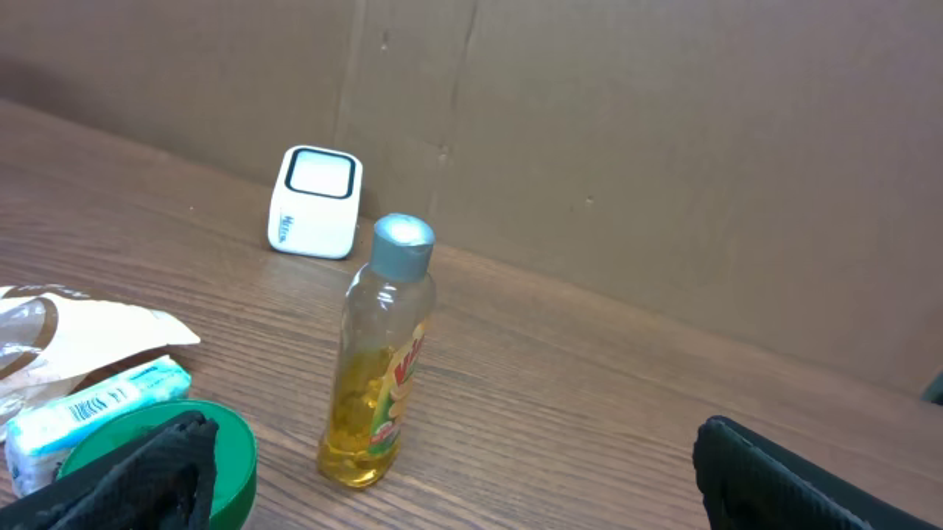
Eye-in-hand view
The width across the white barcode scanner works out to four inches.
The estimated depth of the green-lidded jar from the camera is seven inches.
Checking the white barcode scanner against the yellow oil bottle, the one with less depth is the yellow oil bottle.
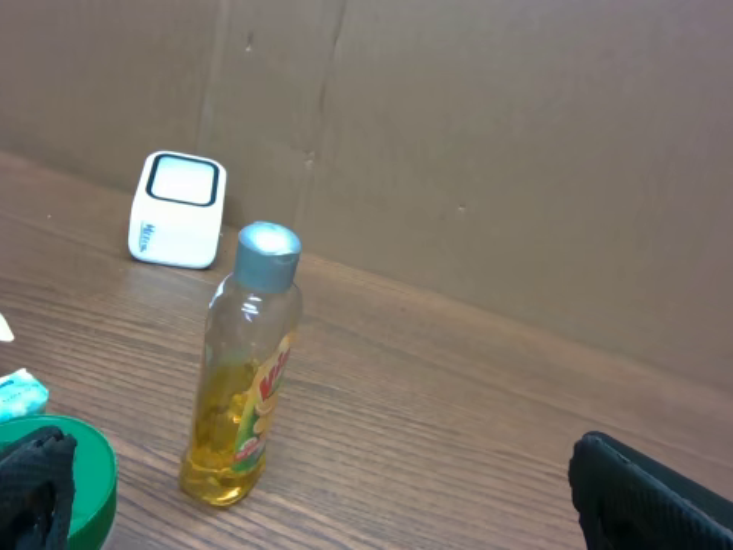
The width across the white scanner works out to four inches.
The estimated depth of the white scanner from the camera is twenty inches.
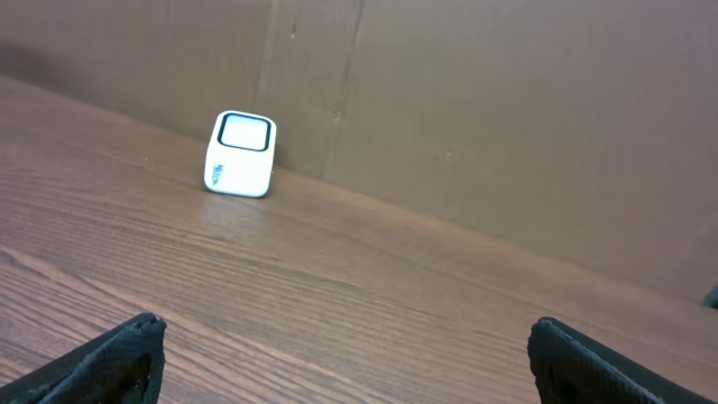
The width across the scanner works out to three inches.
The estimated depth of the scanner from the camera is twenty inches.
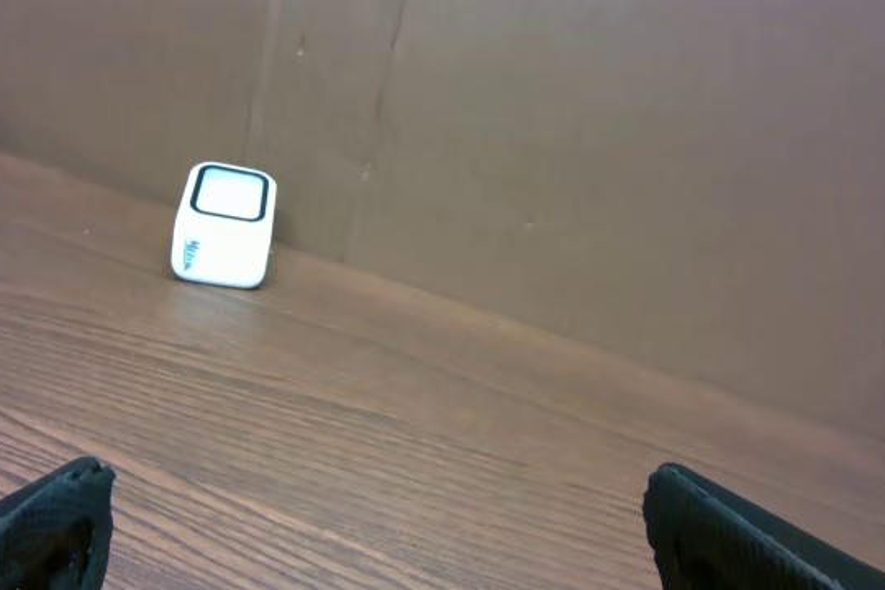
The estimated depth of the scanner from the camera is twenty inches.
